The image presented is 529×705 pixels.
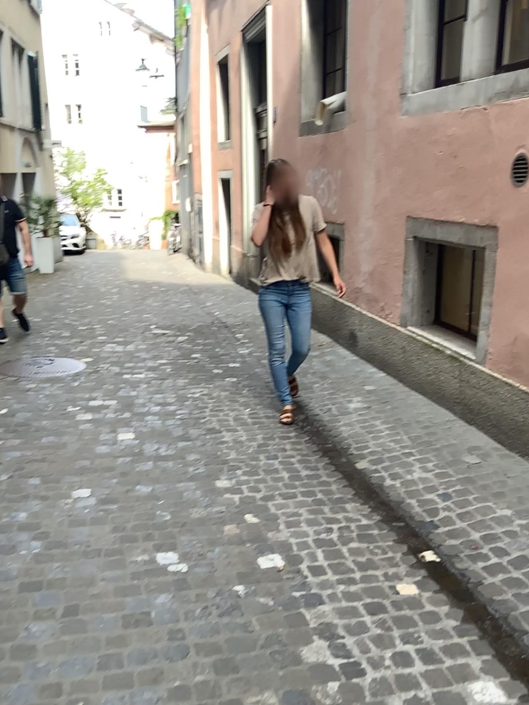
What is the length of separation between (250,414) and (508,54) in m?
2.63

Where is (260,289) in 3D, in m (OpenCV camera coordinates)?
(-0.02, -0.41, 4.53)

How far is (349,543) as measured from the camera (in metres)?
3.04

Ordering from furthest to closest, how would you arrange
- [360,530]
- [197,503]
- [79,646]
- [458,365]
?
[458,365] > [197,503] > [360,530] > [79,646]

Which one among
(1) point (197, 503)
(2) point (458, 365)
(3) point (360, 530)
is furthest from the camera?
(2) point (458, 365)

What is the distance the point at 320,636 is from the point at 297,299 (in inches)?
96.3

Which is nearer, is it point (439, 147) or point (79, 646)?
point (79, 646)

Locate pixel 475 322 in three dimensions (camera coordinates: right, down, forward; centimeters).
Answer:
(130, -19, 436)

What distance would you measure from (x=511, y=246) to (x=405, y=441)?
4.09ft

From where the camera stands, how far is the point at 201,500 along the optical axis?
11.2 ft

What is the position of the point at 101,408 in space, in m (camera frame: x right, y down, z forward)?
(-1.09, 0.38, 4.73)

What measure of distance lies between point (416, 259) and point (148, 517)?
2.78 m

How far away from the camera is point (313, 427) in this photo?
4.48 metres

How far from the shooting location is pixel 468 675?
2.21 m

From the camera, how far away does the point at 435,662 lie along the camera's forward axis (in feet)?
7.46

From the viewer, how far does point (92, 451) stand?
3.98 meters

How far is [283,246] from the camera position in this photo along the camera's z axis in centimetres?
437

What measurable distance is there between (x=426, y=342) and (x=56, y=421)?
2.49m

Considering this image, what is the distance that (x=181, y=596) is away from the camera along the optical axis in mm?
2585

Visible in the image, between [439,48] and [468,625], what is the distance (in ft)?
11.7

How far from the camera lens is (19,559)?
278 cm

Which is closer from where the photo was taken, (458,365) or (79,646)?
(79,646)
